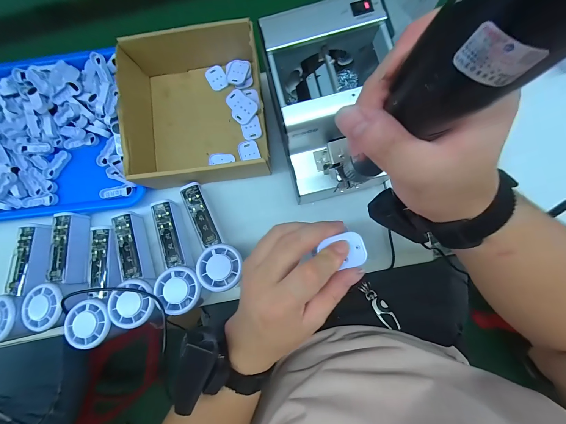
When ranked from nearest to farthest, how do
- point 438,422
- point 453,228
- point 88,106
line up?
1. point 453,228
2. point 438,422
3. point 88,106

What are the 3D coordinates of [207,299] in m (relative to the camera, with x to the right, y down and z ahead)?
(-0.113, 0.130, 0.358)

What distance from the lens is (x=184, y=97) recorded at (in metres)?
0.387

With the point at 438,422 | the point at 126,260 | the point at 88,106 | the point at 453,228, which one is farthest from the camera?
the point at 88,106

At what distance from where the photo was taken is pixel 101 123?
371 mm

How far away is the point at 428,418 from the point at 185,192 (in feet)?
1.192

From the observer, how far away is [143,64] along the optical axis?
365 millimetres

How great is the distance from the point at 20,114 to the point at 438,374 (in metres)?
0.647

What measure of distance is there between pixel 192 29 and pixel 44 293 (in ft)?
1.324

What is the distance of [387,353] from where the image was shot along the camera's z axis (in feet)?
0.955

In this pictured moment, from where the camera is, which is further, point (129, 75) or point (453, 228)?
point (129, 75)

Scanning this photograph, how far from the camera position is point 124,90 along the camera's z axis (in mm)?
330

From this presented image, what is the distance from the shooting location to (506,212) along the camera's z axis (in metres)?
0.176

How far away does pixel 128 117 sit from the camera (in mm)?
328

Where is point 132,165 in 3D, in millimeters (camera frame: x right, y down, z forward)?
(-201, -62, 321)

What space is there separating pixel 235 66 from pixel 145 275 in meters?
0.334

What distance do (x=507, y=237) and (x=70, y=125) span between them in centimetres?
57.9

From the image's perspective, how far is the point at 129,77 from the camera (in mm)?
347

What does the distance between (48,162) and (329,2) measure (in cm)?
45.9

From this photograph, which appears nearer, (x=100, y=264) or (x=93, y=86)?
(x=100, y=264)

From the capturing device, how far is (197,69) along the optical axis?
0.390m

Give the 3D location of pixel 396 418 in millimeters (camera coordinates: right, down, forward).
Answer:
(111, 203, 238)

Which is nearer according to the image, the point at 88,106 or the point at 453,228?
the point at 453,228
